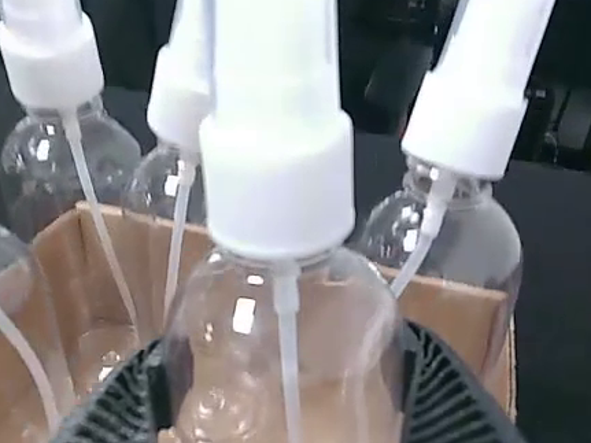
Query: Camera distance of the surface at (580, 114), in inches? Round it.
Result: About 69 in.
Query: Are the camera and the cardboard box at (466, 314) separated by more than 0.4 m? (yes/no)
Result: No.
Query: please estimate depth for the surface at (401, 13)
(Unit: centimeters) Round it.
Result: About 140 cm.
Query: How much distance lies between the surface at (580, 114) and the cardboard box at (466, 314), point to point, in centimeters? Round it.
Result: About 179 cm.
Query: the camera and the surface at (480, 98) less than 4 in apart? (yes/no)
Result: No.
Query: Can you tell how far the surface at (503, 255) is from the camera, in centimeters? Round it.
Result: About 15 cm.
